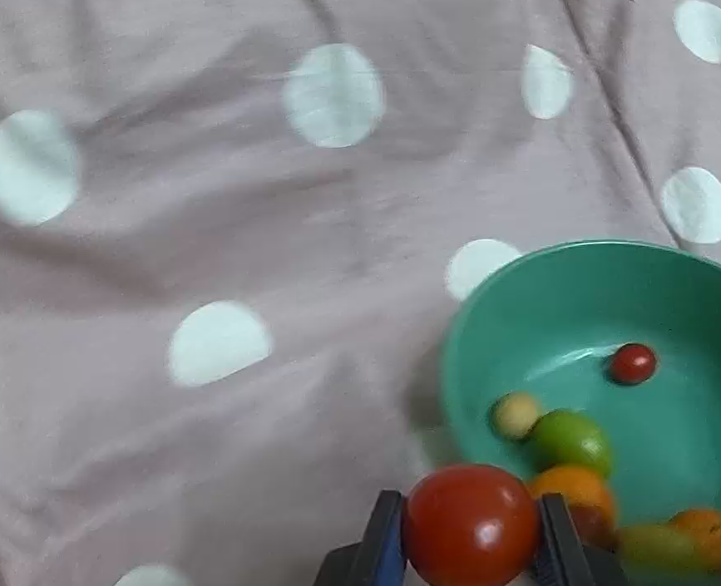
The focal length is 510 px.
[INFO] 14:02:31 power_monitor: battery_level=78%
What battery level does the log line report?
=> 78%
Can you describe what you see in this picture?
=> A red tomato is held between two dark gripper fingers beside a green bowl containing several small round items in red, green, orange and yellow, all on a pinkish-grey cloth with pale spots.
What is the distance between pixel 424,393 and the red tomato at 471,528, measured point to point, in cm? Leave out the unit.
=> 18.1
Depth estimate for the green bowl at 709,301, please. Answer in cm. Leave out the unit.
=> 25.2
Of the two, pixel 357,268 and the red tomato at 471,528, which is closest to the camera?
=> red tomato at 471,528
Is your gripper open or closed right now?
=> It is closed around a red tomato.
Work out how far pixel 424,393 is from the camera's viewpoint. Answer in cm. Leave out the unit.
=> 27.4
